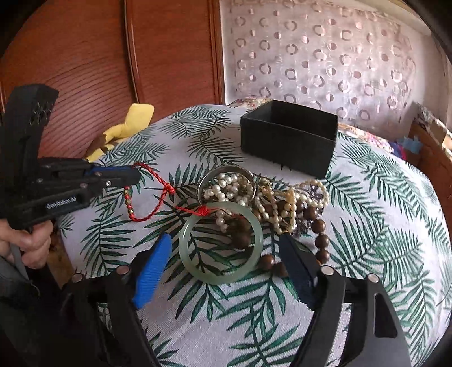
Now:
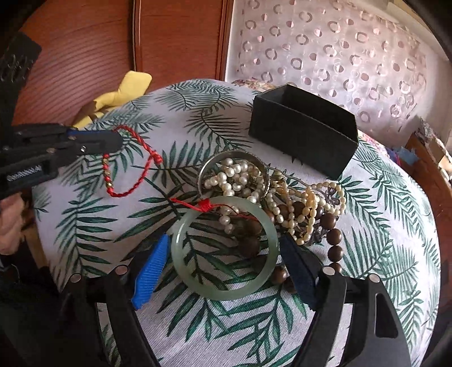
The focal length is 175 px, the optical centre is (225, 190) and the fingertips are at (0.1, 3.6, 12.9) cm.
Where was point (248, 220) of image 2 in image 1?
[238, 219]
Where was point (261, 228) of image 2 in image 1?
[249, 225]
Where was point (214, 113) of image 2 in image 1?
[211, 136]
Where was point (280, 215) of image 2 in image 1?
[265, 213]
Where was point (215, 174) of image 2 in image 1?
[211, 187]
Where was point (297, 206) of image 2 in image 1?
[280, 204]
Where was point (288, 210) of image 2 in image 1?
[272, 208]
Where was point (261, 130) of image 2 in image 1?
[251, 145]
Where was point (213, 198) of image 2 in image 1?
[209, 204]
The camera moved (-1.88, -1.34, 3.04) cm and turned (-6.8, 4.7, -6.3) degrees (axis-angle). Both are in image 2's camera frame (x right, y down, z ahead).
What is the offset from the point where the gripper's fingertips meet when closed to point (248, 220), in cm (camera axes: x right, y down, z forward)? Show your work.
In image 1: (238, 219)
Lens distortion: small
Corrected for the turn = (238, 219) rotated by (6.8, -4.7, 6.3) degrees = (221, 198)
Parallax in x = 221 − 248 = -27 px
Pixels from centre = 221 − 225 = -4 px
Depth = (focal length × move right − pixels from centre × move ahead) ÷ parallax = (175 × (-1.88) − (-4) × 3.04) ÷ (-27) = (-329 − (-12.16)) ÷ (-27) = -316.84 ÷ (-27) = 11.7 cm
Right of the camera = (x − centre x) × depth ÷ focal length = (248 − 225) × 11.7 ÷ 175 = 1.5 cm
Down from the camera = (y − centre y) × depth ÷ focal length = (220 − 190) × 11.7 ÷ 175 = 2.0 cm
Offset = (right, down, depth) − fingertips = (1.5, 2.0, 11.7) − (0.1, 3.6, 12.9) = (1.4, -1.6, -1.2) cm
Is that point where the fingertips would close? no
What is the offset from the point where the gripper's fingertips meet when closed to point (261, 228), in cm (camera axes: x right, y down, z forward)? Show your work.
In image 1: (249, 225)
Lens distortion: small
Corrected for the turn = (249, 225) rotated by (6.8, -4.7, 6.3) degrees = (231, 205)
Parallax in x = 231 − 261 = -30 px
Pixels from centre = 231 − 225 = 6 px
Depth = (focal length × move right − pixels from centre × move ahead) ÷ parallax = (175 × (-1.88) − 6 × 3.04) ÷ (-30) = (-329 − 18.24) ÷ (-30) = -347.24 ÷ (-30) = 11.6 cm
Right of the camera = (x − centre x) × depth ÷ focal length = (261 − 225) × 11.6 ÷ 175 = 2.4 cm
Down from the camera = (y − centre y) × depth ÷ focal length = (228 − 190) × 11.6 ÷ 175 = 2.5 cm
Offset = (right, down, depth) − fingertips = (2.4, 2.5, 11.6) − (0.1, 3.6, 12.9) = (2.3, -1.1, -1.3) cm
Is that point where the fingertips would close? maybe
